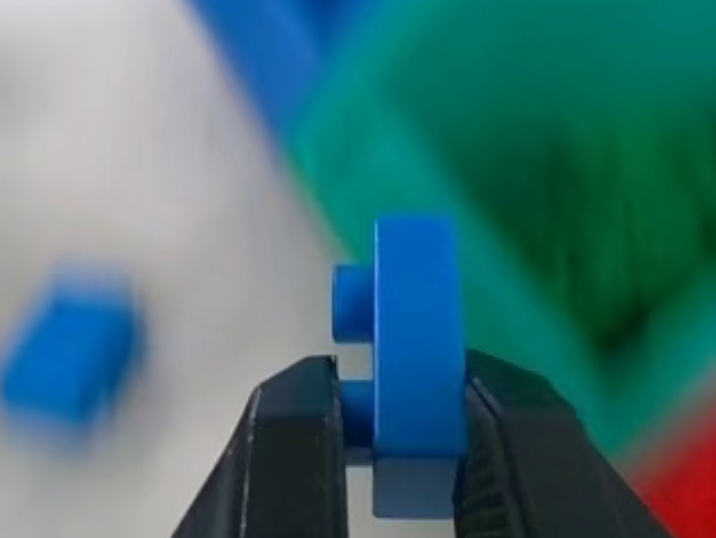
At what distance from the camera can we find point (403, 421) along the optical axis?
0.283 ft

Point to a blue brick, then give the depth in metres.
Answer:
[409,356], 0.089 metres

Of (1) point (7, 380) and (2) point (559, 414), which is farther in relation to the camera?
(1) point (7, 380)

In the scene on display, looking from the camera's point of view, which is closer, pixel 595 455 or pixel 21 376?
pixel 595 455

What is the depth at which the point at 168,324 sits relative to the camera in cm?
22.5

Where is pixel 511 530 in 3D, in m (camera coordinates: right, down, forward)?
(0.011, 0.020, 0.066)

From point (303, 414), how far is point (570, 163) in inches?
6.85

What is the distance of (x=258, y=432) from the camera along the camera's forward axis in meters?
0.07

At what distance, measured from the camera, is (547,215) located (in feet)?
0.73

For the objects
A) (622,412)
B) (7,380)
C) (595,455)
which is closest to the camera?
(595,455)

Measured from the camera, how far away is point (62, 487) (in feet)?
0.63

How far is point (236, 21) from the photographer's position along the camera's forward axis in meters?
0.26

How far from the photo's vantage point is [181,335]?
0.22m

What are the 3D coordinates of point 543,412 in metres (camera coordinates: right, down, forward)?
(0.016, 0.012, 0.078)

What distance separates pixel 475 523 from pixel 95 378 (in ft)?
0.43

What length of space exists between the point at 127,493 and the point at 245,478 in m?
0.13

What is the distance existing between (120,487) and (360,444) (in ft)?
0.39

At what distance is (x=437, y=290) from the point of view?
0.09 m
